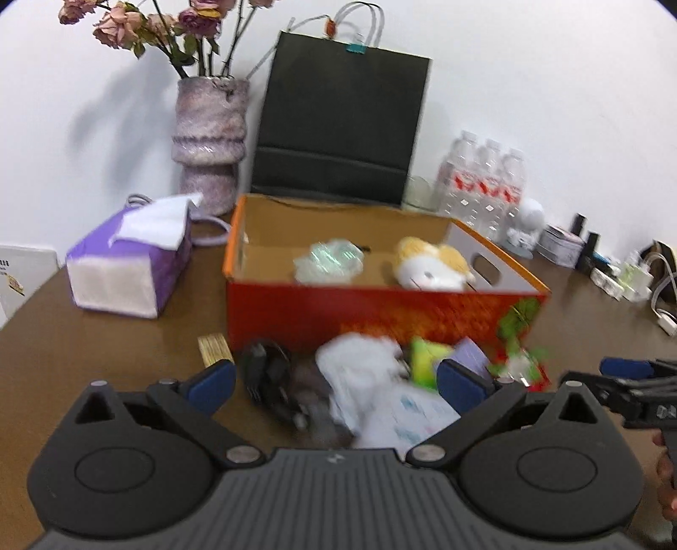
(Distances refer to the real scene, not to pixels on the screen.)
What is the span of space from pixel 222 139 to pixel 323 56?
212 millimetres

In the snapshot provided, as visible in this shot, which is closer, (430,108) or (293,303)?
(293,303)

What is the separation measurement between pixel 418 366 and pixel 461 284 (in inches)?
5.01

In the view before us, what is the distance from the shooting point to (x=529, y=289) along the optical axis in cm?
32.8

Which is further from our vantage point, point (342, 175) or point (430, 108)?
point (430, 108)

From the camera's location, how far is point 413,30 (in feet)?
1.513

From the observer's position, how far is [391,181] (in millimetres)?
506

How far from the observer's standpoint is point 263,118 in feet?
1.443

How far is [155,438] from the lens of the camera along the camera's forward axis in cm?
5.7

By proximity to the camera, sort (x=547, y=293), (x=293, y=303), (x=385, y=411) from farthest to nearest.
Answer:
(x=547, y=293) → (x=293, y=303) → (x=385, y=411)

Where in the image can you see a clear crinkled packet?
(328, 264)

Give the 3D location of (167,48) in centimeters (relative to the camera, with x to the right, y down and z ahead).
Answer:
(-26.8, -37.5, 34.1)

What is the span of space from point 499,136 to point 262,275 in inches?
23.30

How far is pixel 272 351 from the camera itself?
0.752 feet

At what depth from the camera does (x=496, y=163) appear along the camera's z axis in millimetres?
578

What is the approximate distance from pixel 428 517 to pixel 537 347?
0.369 metres

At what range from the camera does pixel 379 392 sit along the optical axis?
0.204 m

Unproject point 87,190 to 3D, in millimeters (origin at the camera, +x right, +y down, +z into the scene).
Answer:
(-590, -225, 552)
